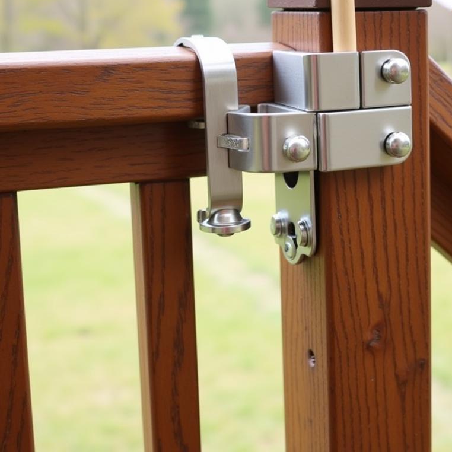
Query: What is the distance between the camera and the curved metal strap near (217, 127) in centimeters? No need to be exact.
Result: 83
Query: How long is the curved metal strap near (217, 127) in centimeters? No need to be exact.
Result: 13
